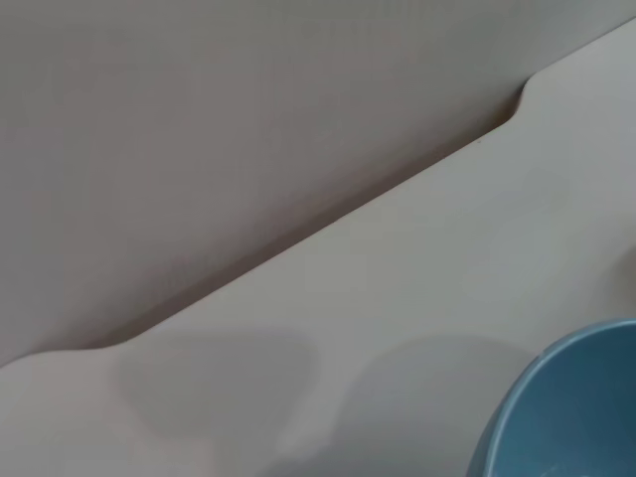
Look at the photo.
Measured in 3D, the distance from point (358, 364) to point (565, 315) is 12.6 centimeters.
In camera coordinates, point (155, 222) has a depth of 31.5 centimeters.
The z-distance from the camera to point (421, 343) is 34.1 centimeters.
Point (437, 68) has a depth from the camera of 37.3 centimeters.
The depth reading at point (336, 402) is 32.0 centimeters.
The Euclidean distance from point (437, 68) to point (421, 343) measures 16.8 centimeters.
